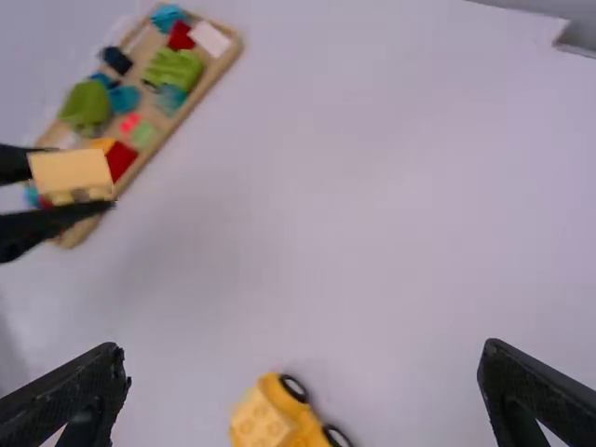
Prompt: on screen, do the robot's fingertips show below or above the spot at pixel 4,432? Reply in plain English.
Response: In the camera image, the robot's fingertips are above the spot at pixel 4,432.

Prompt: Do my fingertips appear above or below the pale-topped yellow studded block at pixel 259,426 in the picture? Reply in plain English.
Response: The fingertips appear above the pale-topped yellow studded block at pixel 259,426 in the picture.

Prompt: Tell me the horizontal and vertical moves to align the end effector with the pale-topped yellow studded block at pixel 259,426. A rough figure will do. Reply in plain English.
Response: Just 3 centimetres to the left and 16 centimetres down.

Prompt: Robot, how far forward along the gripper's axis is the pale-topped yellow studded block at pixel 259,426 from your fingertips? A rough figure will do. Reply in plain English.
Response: About 10 centimetres.

